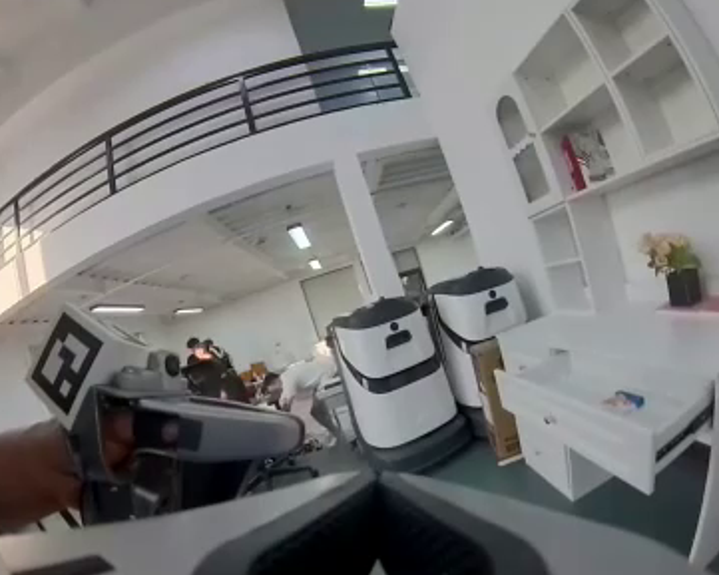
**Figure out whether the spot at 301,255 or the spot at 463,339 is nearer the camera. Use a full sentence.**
Weighing the spot at 463,339 against the spot at 301,255 for camera distance, the nearer is the spot at 463,339.

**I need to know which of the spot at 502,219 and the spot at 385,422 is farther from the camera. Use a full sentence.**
Out of the spot at 502,219 and the spot at 385,422, the one further from the camera is the spot at 502,219.

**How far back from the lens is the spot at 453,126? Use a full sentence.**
Relative to the camera, the spot at 453,126 sits at a depth of 2.29 m.

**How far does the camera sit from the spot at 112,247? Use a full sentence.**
The spot at 112,247 lies at roughly 2.52 m from the camera.

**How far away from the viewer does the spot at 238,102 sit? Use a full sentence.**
The picture puts the spot at 238,102 at a depth of 2.77 m.

